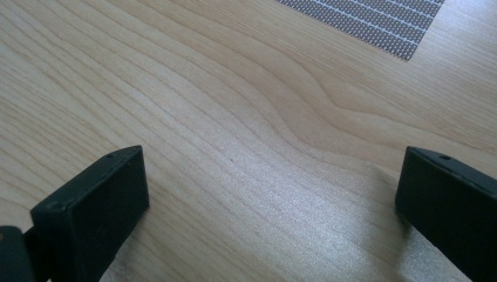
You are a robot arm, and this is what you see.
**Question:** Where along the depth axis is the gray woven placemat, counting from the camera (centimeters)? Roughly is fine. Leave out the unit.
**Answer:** 14

